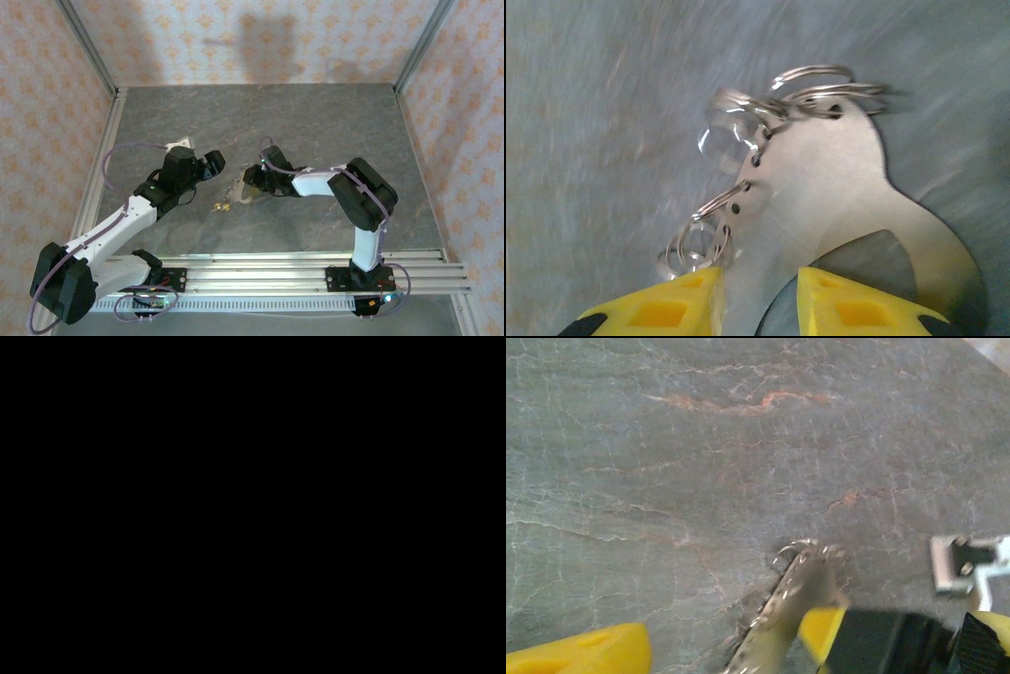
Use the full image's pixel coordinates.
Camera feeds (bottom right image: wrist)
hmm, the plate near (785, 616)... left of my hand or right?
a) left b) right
a

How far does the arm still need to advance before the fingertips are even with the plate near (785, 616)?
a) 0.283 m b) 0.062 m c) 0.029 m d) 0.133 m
d

